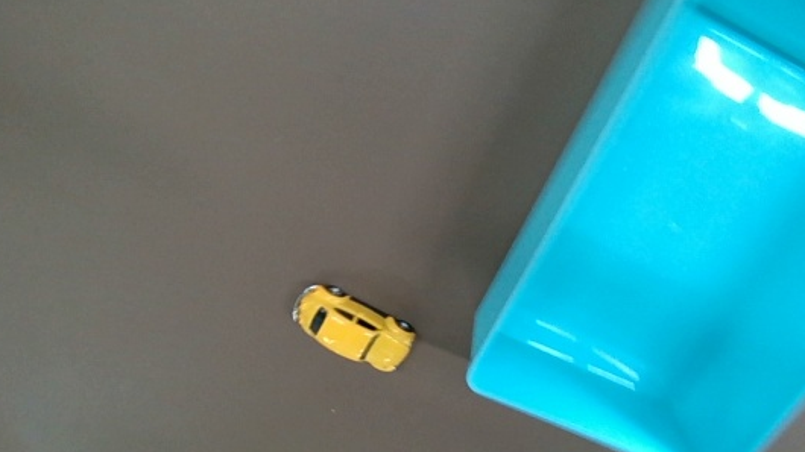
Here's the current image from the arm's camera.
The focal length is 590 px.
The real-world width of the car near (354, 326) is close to 4.9 centimetres.
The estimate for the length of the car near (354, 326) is 11.0 centimetres.
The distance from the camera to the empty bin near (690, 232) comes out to 49.5 centimetres.
